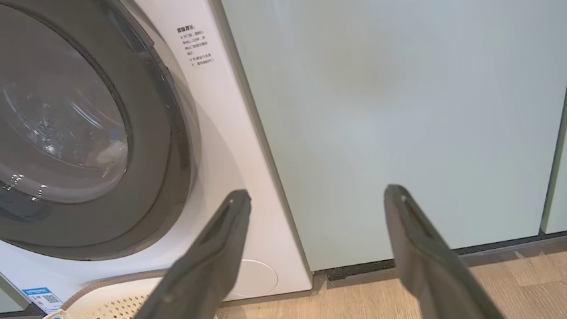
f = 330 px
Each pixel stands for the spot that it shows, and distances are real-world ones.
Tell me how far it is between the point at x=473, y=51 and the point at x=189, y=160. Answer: 38.5 centimetres
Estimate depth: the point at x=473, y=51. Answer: 37.4 centimetres
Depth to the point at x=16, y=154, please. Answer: 53.4 centimetres
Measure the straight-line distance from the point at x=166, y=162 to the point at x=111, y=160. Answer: 11.8 centimetres
